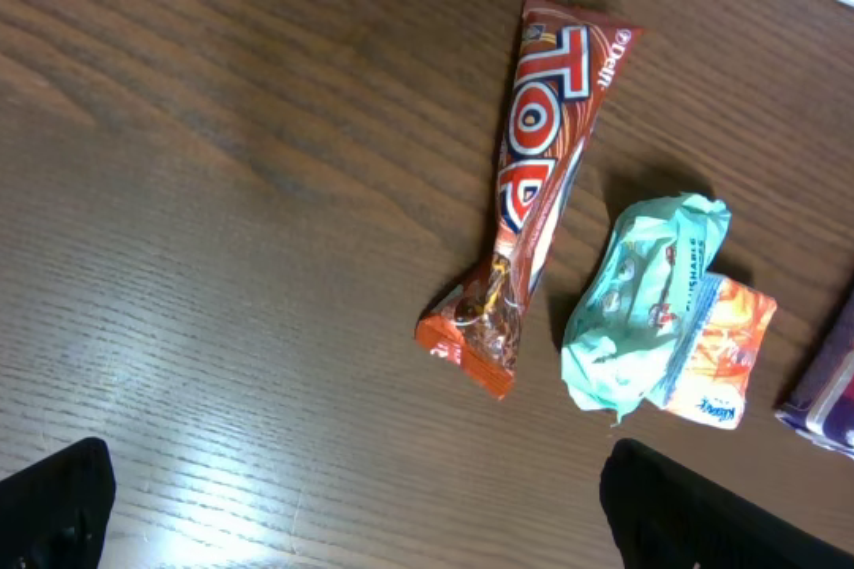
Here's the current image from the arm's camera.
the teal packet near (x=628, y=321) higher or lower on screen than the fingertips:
higher
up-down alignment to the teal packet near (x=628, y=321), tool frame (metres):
down 0.051
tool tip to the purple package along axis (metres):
0.163
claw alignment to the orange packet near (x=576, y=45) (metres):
right 0.093, up 0.069
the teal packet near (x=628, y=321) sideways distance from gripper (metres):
right 0.131
